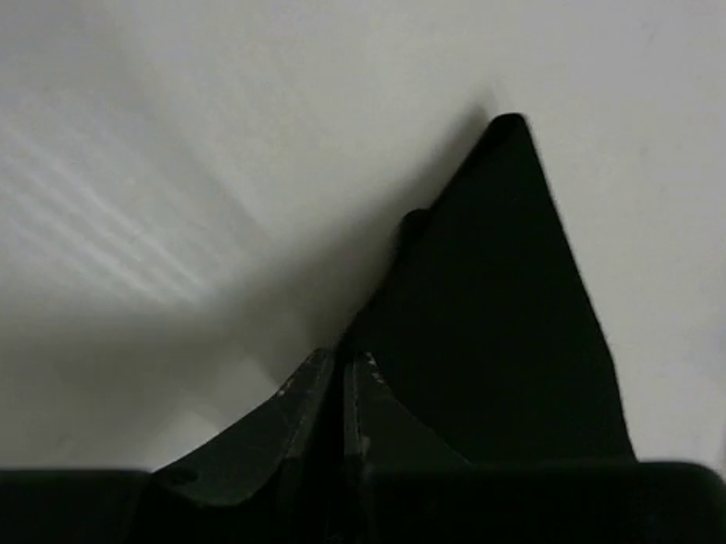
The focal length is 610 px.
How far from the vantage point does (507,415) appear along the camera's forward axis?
23.1 cm

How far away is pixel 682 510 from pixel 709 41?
43.4 cm

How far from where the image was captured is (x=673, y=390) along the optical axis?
17.98 inches

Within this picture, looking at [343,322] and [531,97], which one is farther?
[531,97]

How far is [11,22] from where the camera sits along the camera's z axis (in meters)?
0.106

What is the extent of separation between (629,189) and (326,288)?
22.2cm

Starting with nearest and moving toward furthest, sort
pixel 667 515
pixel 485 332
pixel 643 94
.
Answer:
pixel 667 515 → pixel 485 332 → pixel 643 94

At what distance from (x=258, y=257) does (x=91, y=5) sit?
0.213ft

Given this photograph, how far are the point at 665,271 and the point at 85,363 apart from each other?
0.369 meters

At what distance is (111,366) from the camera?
0.129 meters

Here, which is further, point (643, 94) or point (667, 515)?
point (643, 94)

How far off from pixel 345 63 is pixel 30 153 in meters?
0.085

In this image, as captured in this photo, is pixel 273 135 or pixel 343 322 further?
pixel 343 322

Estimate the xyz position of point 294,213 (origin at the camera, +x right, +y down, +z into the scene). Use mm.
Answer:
(-18, -15, 160)

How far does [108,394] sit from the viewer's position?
0.129 meters

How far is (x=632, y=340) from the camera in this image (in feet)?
1.205

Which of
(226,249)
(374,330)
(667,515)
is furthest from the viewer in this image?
(374,330)

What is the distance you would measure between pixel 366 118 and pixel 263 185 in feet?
0.134

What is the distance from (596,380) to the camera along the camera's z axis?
292 millimetres

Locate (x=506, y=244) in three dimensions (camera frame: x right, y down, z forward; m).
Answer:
(0.050, -0.010, 0.215)

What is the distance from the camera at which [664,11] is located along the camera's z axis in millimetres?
321

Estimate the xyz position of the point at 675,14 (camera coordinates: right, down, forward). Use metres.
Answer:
(0.168, -0.139, 0.333)

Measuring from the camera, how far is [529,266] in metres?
0.230
